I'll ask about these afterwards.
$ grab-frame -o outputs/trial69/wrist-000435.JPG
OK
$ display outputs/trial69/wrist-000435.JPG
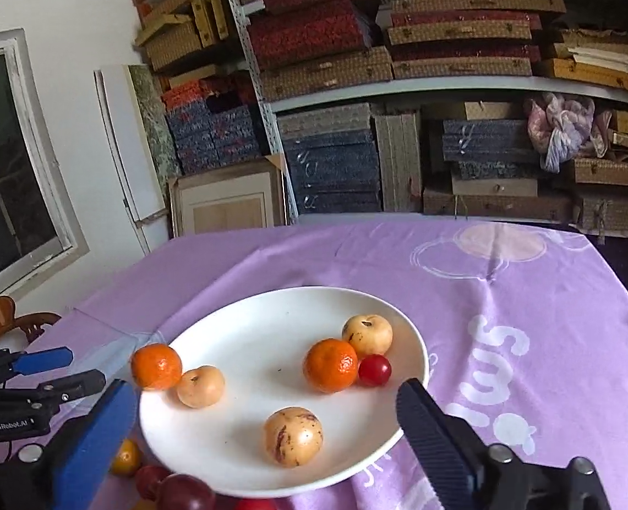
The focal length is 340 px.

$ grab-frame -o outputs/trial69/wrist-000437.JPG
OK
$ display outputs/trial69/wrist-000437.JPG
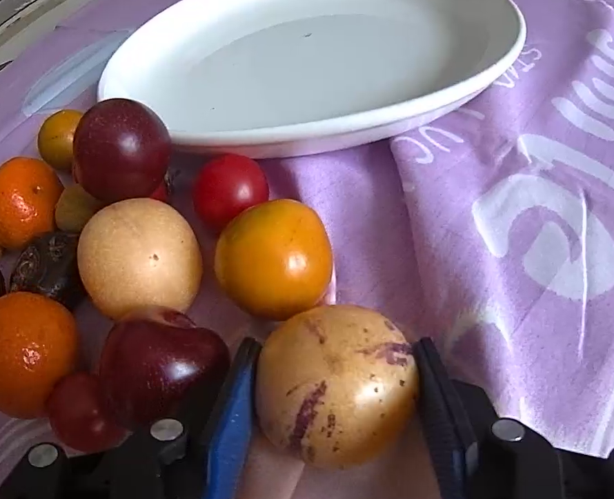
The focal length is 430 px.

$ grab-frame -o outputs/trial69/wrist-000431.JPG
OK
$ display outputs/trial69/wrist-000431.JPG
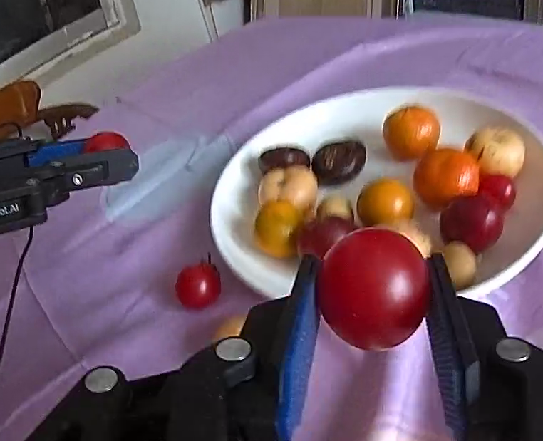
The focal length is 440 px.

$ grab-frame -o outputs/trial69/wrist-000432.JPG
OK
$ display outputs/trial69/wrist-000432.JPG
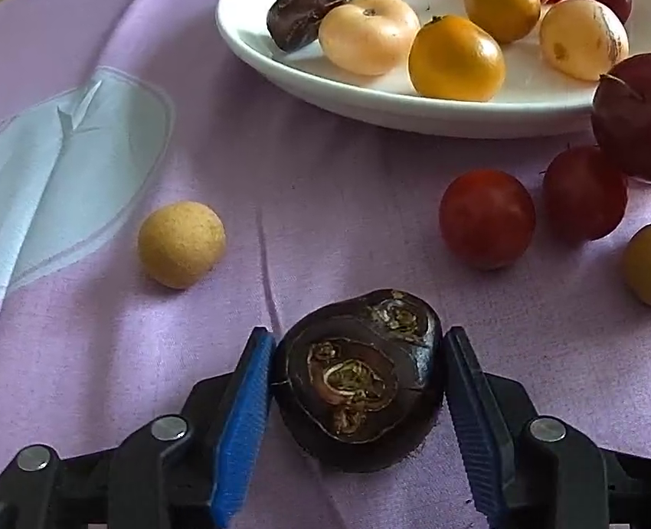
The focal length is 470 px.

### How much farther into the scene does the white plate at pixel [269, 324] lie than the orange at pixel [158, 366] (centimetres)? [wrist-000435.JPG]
I'd say 12.0 centimetres.

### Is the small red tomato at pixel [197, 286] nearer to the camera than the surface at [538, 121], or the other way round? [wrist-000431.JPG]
The small red tomato at pixel [197, 286] is in front.

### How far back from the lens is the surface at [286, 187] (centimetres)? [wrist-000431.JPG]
It's 31.6 centimetres away.

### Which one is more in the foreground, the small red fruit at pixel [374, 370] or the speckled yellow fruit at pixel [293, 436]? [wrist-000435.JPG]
It looks like the speckled yellow fruit is nearer.

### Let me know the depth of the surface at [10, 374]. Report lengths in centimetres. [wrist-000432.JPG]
Estimated at 14.2 centimetres.

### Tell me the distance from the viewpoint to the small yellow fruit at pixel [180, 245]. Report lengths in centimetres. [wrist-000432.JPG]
Somewhere near 14.2 centimetres.

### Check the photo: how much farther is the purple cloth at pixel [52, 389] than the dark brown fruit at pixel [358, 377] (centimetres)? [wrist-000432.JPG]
Around 3.1 centimetres, I think.

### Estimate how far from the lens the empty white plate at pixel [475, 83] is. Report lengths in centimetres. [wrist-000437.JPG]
Close to 15.3 centimetres.

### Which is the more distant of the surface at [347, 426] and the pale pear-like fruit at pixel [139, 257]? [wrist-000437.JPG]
The pale pear-like fruit at pixel [139, 257] is more distant.

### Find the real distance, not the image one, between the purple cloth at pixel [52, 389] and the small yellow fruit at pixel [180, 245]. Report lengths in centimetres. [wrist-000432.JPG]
That's roughly 6.9 centimetres.

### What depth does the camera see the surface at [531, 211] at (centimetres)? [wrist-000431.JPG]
Roughly 24.9 centimetres.

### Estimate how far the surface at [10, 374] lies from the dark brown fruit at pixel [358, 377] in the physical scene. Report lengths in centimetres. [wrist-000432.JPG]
12.9 centimetres

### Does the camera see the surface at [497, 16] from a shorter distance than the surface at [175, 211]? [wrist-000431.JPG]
No

